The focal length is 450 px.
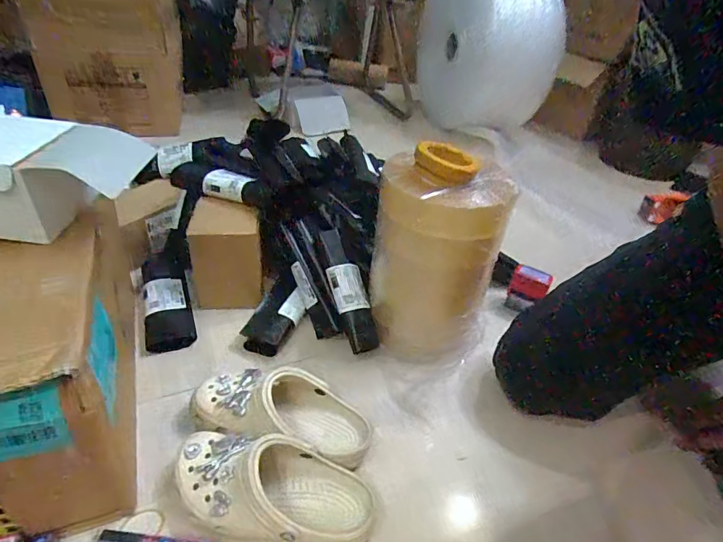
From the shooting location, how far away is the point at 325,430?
1.847ft

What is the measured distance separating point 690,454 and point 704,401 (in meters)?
0.071

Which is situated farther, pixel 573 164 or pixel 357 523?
pixel 573 164

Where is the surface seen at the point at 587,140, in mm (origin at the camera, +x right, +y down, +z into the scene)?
(720, -417, 1431)

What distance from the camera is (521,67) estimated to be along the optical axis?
146.1cm

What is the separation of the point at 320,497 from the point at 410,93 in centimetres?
171.8

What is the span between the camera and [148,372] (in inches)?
25.38

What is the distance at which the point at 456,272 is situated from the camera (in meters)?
0.601

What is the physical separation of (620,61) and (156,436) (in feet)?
5.235

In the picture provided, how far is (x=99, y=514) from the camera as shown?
476 millimetres

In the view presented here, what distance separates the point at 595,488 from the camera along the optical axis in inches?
22.36

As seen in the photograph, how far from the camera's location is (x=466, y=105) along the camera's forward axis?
1.537 metres

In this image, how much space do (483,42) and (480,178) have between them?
95.8 cm

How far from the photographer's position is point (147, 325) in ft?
2.272

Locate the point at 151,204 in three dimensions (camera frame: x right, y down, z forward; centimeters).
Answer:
(-37.0, -11.7, 79.1)

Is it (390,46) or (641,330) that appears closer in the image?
(641,330)

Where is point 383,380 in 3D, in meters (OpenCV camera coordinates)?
(0.033, 0.164, 0.673)

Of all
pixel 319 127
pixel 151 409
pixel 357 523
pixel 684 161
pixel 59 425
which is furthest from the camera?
pixel 319 127

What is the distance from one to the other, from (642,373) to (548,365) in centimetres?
12.2

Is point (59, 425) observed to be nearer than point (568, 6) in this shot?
Yes

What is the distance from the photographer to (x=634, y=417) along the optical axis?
2.000ft

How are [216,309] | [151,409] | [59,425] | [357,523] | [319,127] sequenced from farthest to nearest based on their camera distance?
[319,127], [216,309], [151,409], [357,523], [59,425]
